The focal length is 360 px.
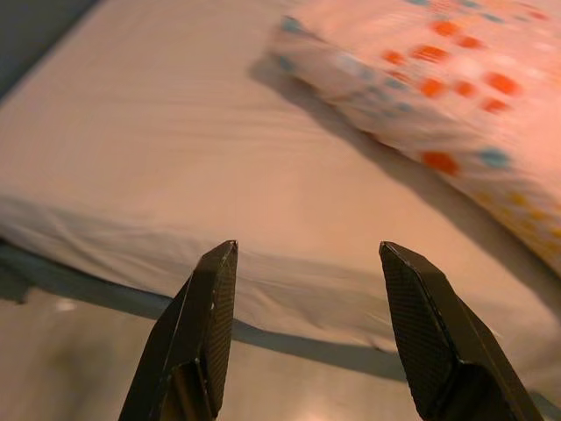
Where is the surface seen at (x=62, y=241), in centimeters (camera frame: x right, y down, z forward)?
(-29.7, 4.6, 48.7)

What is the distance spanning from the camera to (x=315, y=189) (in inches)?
19.47

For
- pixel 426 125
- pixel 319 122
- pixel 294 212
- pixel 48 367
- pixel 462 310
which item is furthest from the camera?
pixel 48 367

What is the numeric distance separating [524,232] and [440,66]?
0.697ft

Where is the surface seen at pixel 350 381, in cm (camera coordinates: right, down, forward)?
(15.4, 37.9, 77.5)

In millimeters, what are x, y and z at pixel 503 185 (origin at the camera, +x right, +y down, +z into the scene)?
(234, -23, 370)

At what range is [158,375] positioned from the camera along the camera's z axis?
0.065 m

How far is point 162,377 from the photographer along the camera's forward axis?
65mm

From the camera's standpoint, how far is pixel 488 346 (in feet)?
0.230

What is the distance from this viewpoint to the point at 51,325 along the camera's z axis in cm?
81.5

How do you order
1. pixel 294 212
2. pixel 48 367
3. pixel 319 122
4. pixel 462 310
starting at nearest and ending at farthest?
pixel 462 310 < pixel 294 212 < pixel 319 122 < pixel 48 367

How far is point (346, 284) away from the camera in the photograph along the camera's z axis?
0.439 m

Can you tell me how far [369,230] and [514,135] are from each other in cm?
19.1

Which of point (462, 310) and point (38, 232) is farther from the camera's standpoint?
point (38, 232)

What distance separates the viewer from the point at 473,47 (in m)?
0.436

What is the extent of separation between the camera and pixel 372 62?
45.4 cm

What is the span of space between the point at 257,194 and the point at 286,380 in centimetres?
47.2

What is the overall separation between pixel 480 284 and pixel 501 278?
0.090ft

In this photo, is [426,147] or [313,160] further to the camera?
[313,160]

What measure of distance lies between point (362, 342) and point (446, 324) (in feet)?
1.652

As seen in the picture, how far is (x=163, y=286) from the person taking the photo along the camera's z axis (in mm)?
503

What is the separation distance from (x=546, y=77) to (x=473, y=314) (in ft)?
1.507

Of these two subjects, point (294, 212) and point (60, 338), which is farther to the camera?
point (60, 338)
